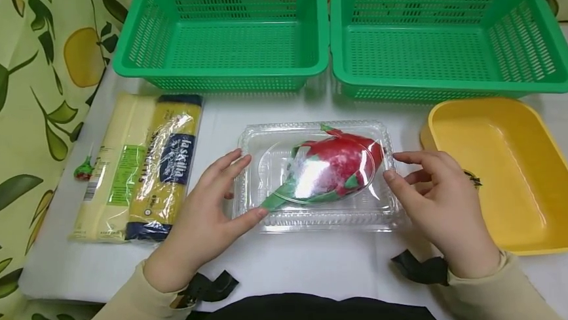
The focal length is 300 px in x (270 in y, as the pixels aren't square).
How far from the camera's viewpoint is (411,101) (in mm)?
553

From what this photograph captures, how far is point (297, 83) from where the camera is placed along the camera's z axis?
54.0cm

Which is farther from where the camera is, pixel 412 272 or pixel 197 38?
pixel 197 38

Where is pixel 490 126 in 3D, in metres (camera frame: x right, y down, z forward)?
(0.321, -0.060, 0.482)

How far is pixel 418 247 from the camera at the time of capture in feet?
1.525

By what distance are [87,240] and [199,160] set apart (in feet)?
0.677

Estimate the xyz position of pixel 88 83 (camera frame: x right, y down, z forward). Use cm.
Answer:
(-37.2, -16.2, 54.8)

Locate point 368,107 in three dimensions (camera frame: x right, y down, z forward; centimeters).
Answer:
(15.6, -10.9, 55.7)

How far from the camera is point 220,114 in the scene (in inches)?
21.71

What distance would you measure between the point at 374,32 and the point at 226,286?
1.869 ft

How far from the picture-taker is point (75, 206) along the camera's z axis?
0.490 metres

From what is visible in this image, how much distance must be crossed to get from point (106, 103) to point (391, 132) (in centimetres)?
53.6

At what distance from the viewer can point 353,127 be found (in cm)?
43.5

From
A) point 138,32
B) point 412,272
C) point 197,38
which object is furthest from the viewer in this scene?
point 197,38

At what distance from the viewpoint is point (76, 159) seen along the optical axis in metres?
0.515

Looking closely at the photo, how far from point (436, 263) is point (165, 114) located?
46.7 cm

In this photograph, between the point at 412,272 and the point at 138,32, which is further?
the point at 138,32

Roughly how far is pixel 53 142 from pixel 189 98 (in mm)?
219

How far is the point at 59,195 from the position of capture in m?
0.497

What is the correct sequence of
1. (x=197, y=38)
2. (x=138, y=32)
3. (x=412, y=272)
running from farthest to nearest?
(x=197, y=38), (x=138, y=32), (x=412, y=272)

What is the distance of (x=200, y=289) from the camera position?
1.321 feet

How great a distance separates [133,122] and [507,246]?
623 mm
